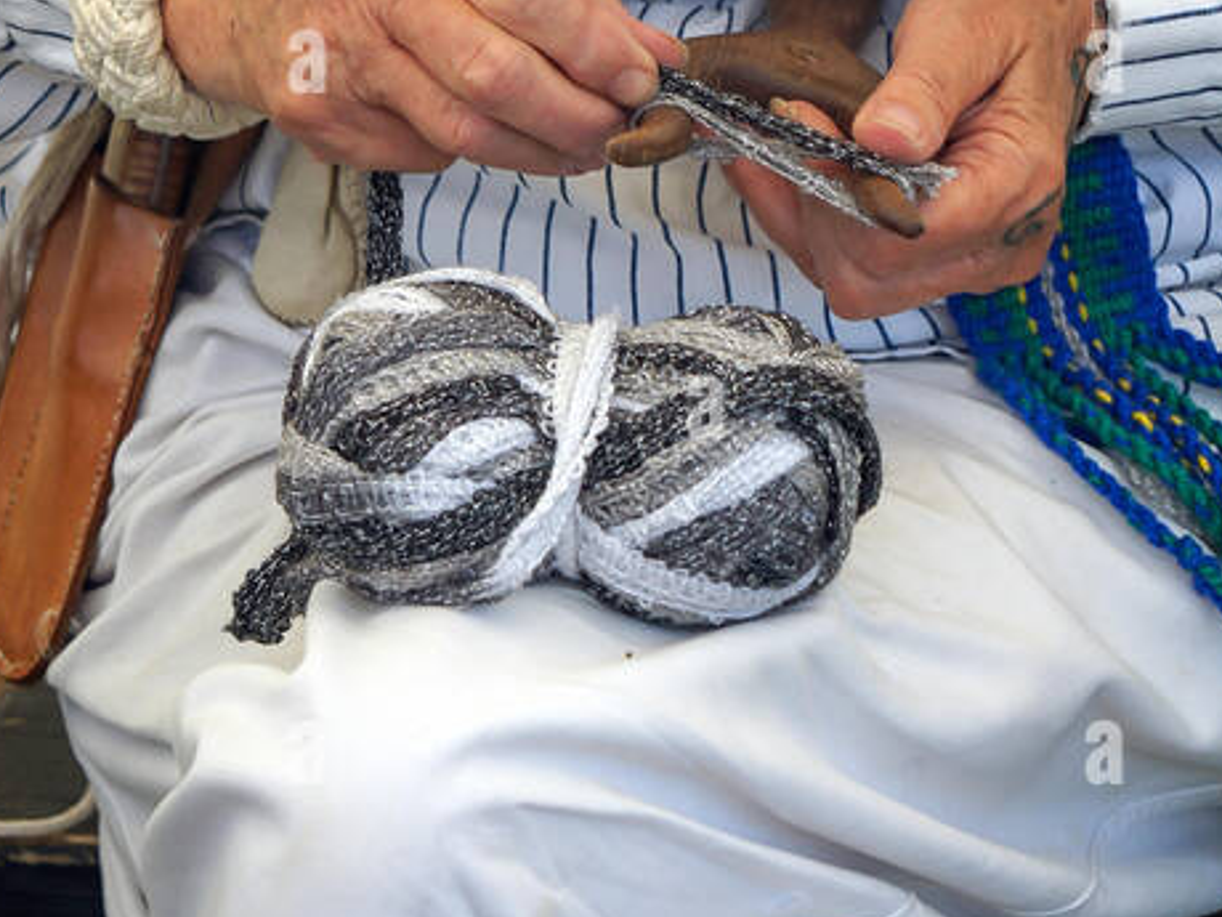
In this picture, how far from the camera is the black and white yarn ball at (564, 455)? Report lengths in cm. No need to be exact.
115 cm
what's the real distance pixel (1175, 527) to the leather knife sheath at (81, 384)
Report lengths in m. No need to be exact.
0.36 m
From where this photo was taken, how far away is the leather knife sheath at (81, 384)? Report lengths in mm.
1342 mm
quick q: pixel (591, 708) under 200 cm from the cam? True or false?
True
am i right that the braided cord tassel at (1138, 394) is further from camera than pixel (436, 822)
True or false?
True
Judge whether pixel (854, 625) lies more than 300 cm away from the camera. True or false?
False
